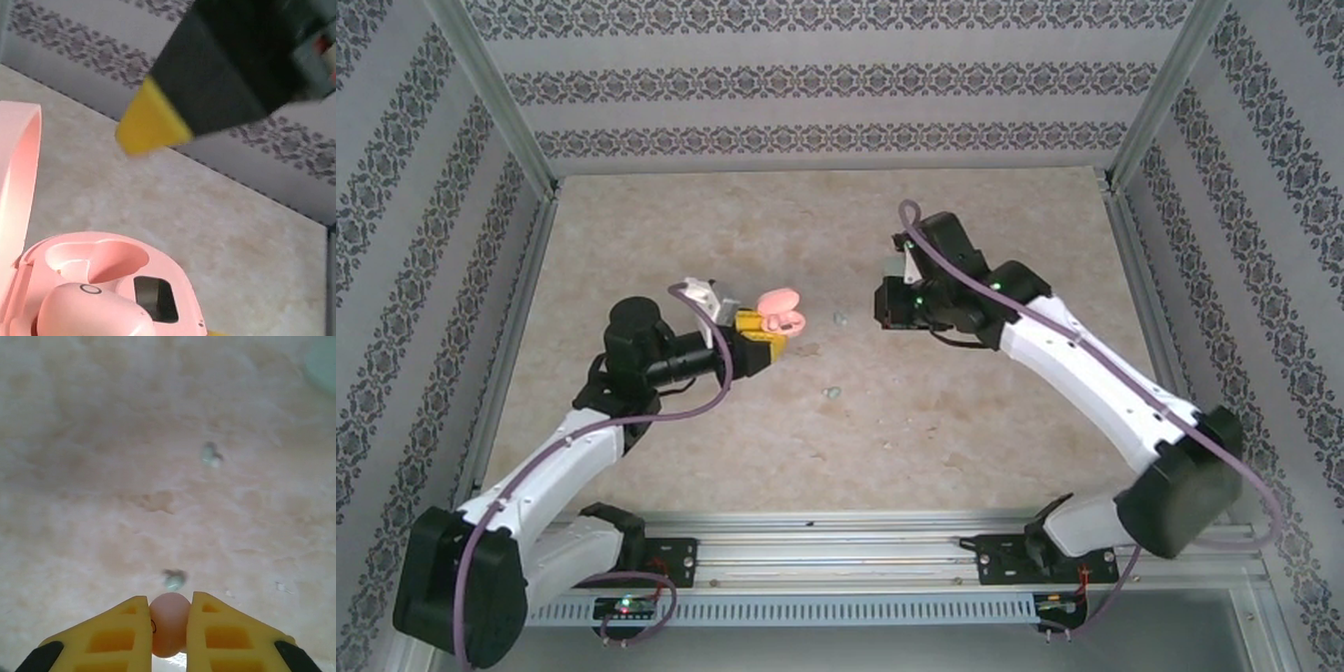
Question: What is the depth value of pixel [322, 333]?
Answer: 49.0 cm

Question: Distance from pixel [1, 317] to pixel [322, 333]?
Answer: 48.3 cm

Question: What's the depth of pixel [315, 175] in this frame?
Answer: 76.6 cm

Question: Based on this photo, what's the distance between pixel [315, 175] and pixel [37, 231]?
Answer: 49.8 cm

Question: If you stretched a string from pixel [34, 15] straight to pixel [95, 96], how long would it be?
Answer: 18.8 cm

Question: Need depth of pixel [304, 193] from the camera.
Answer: 78.1 cm

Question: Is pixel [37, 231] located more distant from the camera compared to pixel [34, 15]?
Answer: nope

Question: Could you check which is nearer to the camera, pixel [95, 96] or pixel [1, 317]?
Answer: pixel [1, 317]

